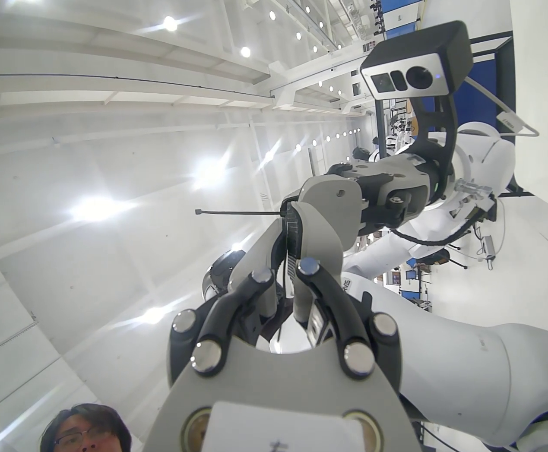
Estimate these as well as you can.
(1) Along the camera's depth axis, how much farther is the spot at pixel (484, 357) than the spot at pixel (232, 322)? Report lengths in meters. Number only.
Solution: 0.273
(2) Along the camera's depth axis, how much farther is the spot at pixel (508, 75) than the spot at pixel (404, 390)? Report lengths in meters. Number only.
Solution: 0.620
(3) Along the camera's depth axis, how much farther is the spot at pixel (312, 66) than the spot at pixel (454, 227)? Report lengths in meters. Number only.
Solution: 4.238
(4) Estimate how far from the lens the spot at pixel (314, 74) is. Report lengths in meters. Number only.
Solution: 4.525
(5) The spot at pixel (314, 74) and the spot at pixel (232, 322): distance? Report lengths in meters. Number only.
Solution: 5.757
